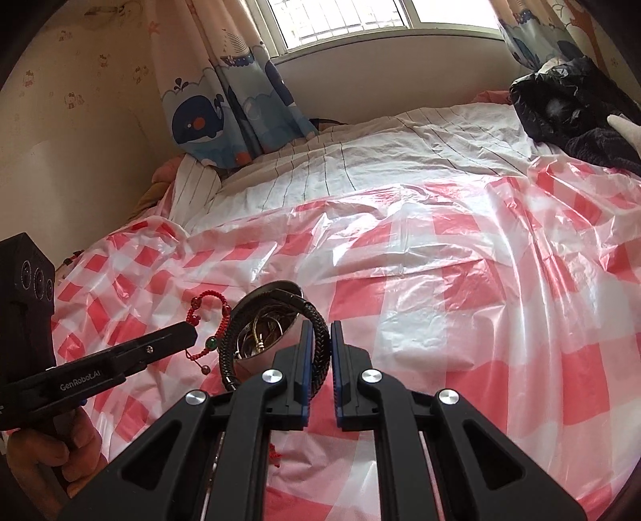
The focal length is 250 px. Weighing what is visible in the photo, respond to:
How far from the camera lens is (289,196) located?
0.565m

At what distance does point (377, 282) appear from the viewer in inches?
9.62

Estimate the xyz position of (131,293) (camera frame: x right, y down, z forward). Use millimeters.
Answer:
(-426, 55, 429)

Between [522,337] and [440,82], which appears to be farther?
[440,82]

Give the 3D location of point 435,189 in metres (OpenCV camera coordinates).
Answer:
(0.182, -0.128, 0.353)

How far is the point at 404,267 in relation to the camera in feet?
0.799

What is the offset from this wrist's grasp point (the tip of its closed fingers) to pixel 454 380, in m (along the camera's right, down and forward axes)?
(0.091, 0.040, 0.012)

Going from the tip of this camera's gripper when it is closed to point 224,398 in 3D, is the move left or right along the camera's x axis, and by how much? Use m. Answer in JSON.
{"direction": "left", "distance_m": 0.034}

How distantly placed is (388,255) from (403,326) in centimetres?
9.7

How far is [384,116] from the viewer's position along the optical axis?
31.05 inches

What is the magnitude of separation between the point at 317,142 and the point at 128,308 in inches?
30.19

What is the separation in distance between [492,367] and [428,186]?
318mm

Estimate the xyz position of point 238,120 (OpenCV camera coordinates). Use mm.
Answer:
(-314, -560, 767)

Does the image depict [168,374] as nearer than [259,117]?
Yes

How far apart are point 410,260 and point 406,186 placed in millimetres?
205

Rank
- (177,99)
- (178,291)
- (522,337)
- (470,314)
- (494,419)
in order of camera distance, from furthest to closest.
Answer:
(177,99), (178,291), (470,314), (522,337), (494,419)

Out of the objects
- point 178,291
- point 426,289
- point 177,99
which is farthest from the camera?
point 177,99

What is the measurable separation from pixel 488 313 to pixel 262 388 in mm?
177

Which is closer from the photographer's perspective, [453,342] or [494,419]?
[494,419]

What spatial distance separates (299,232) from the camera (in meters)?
0.381

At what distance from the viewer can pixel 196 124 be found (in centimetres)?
77.8

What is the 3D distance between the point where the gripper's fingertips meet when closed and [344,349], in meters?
0.035

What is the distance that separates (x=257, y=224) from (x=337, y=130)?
25.21 inches

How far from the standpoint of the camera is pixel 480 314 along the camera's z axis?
166 mm

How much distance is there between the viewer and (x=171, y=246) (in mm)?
545

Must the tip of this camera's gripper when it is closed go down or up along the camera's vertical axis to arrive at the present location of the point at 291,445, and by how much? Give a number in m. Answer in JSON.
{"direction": "down", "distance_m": 0.097}

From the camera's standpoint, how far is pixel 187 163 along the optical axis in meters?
0.721
